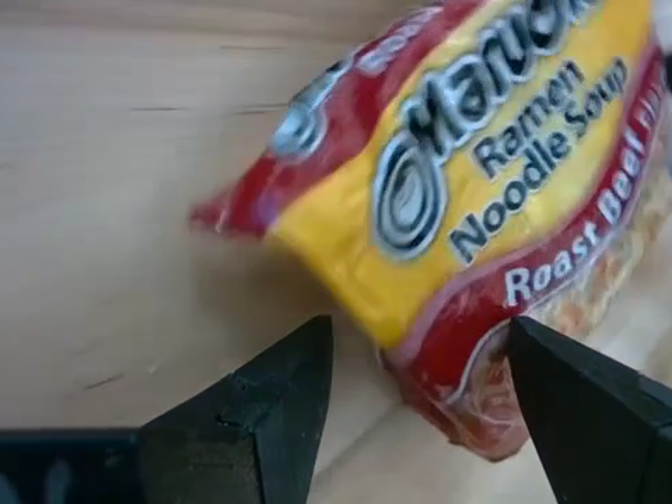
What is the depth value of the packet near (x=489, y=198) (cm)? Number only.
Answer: 9.2
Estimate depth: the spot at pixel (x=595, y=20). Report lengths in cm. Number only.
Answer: 10.9
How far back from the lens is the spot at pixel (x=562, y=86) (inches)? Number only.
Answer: 4.1
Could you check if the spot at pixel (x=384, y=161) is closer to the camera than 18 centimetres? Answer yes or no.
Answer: yes
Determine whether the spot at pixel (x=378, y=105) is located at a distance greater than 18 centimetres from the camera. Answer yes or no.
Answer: no
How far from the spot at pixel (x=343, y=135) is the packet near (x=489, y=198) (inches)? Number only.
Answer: 1.4
